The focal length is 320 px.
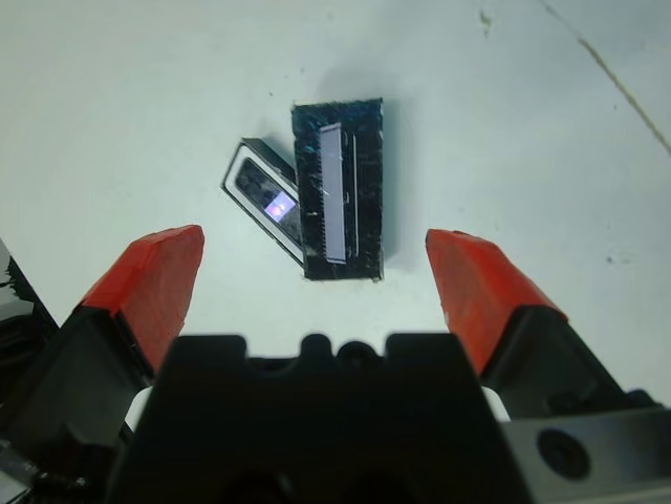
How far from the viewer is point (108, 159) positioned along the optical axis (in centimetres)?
37.8

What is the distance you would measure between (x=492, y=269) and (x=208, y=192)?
10.91 inches

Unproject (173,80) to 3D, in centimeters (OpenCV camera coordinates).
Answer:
(-13.1, -17.0, 29.1)

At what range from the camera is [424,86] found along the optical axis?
189mm

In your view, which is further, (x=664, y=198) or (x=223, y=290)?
(x=223, y=290)

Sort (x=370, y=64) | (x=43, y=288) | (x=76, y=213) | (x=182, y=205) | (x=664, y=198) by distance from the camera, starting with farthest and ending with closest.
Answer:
(x=43, y=288) > (x=76, y=213) > (x=182, y=205) > (x=370, y=64) > (x=664, y=198)

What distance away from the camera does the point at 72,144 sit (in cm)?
41.1

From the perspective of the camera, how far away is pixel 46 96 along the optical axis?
41.6cm

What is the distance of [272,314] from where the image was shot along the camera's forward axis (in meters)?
0.306

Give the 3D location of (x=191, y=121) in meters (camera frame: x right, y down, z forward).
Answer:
(-0.115, -0.132, 0.292)

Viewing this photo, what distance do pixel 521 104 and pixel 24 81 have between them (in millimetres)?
622

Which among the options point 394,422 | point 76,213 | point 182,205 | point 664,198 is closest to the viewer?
point 394,422

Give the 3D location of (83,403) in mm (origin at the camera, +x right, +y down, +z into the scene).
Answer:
(-51, 31, 69)

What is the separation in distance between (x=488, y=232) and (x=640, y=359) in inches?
4.20

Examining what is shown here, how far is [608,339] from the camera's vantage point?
0.175 meters

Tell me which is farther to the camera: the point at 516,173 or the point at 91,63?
the point at 91,63

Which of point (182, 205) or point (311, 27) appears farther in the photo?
point (182, 205)

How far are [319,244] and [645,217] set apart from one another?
17.4 cm

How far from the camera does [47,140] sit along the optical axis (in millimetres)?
443

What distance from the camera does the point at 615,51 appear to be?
0.143 m

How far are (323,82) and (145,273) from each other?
7.63 inches

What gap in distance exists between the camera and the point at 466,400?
0.048m

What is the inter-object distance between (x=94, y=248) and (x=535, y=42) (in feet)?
1.727
